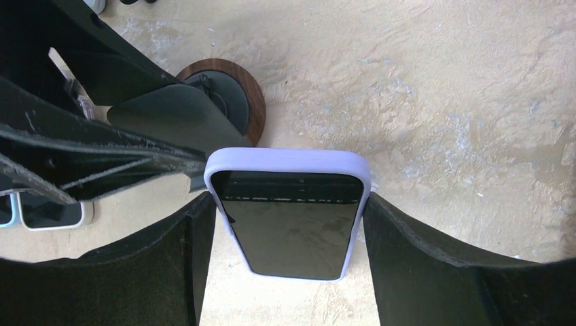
Tell me if the phone near 289,217 is farther away than the surface at 430,55.
(A) Yes (B) No
Answer:
(B) No
Tell me if the surface at 178,227 is farther away than the surface at 260,114.
(A) Yes (B) No
Answer:
(B) No
Tell me if the surface at 106,255 is farther away than the surface at 56,77.
(A) Yes (B) No
Answer:
(B) No
Tell me if the surface at 29,32 is farther away than the surface at 181,238.
(A) Yes (B) No
Answer:
(A) Yes
The surface at 56,77 and the phone near 289,217: distance?
(A) 8.0 centimeters (B) 15.8 centimeters (C) 2.1 centimeters (D) 4.1 centimeters
Answer:
(B) 15.8 centimeters
Roughly how far is the surface at 106,255 from the surface at 29,32 in the actual scene?
(A) 14.2 centimeters (B) 8.0 centimeters
Answer:
(A) 14.2 centimeters
